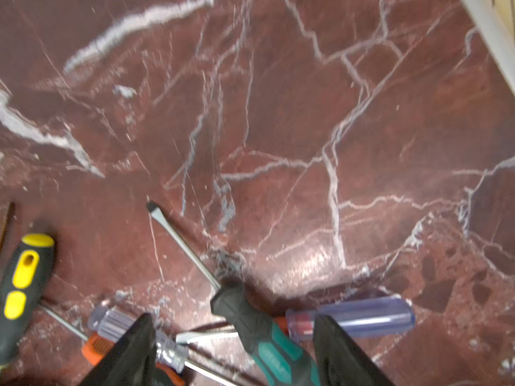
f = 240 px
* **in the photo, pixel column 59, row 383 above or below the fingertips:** below
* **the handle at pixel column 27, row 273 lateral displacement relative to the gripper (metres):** left: 0.138
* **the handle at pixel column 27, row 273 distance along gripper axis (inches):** 2.3
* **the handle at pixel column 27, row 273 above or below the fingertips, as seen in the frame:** above
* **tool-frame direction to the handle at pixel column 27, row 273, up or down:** down
